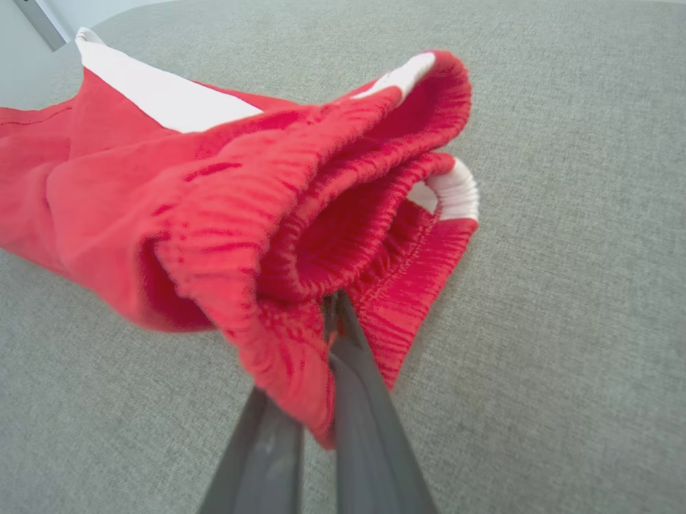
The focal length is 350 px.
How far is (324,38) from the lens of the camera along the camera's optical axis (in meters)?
0.232

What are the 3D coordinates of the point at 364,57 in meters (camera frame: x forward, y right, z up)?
(0.207, 0.013, 0.118)

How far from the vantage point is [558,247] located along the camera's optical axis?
0.122m

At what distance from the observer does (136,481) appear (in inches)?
4.63

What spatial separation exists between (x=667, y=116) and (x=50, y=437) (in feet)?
0.938

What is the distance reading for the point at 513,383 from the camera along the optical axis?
0.347 feet

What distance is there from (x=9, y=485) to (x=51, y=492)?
1.08 inches

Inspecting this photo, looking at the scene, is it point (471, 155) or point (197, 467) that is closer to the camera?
point (197, 467)

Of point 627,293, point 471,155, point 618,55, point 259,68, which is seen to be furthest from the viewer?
point 259,68

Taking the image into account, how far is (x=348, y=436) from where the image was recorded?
0.061m

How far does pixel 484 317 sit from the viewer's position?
0.380 ft

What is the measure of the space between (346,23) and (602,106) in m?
0.170

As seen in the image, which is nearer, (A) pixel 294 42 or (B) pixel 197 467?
(B) pixel 197 467

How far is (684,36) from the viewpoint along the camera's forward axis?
17.8 cm

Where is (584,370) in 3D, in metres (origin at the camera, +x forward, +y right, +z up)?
(0.103, 0.070, -0.033)

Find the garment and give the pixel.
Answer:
[217, 193]

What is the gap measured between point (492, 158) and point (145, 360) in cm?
16.2

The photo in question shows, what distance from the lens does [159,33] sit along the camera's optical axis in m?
0.308
